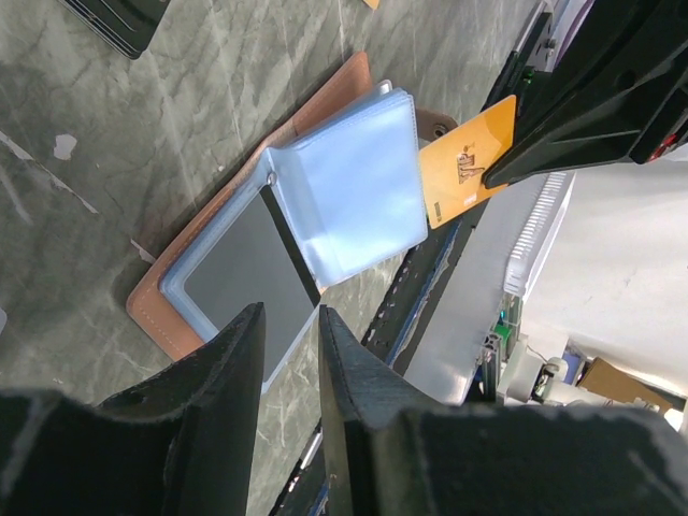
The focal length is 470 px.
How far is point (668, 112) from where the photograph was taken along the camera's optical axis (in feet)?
0.786

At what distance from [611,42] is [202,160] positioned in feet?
0.639

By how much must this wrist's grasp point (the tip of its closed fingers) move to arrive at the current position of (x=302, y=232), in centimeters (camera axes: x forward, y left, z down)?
(6.7, 0.3, -3.0)

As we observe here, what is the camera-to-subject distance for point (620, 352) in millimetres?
2209

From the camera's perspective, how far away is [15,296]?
0.121 meters

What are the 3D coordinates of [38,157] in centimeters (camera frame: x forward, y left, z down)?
(11.6, 8.1, -2.7)

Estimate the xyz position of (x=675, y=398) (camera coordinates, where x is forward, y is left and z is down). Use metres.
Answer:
(2.353, -1.609, 0.684)

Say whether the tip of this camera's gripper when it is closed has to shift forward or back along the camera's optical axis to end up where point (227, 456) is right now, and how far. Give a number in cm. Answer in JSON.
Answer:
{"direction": "back", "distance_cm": 6.7}

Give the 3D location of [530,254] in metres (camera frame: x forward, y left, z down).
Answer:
(0.785, -0.305, -0.006)

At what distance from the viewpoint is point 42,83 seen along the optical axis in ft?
0.368

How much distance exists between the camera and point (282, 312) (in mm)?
217

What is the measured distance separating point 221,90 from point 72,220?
70 millimetres

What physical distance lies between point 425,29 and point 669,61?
12.8cm

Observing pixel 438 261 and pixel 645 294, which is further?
pixel 645 294

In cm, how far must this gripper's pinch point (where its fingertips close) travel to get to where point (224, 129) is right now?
7.5

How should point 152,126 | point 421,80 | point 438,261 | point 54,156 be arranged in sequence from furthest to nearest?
point 438,261 → point 421,80 → point 152,126 → point 54,156

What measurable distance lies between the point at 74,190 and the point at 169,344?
68mm

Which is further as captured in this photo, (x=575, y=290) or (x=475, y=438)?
(x=575, y=290)

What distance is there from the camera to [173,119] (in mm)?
150

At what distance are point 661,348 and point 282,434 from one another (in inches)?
86.77

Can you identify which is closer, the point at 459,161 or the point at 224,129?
the point at 224,129

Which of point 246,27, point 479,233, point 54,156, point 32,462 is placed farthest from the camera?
point 479,233

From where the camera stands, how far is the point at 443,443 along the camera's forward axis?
0.105 ft

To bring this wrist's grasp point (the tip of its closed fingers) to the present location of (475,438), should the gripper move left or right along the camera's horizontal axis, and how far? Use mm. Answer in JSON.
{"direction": "right", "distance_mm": 26}

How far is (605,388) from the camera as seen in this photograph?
229.3 cm

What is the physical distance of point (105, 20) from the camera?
0.383 ft

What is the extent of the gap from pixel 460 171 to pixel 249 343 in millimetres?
178
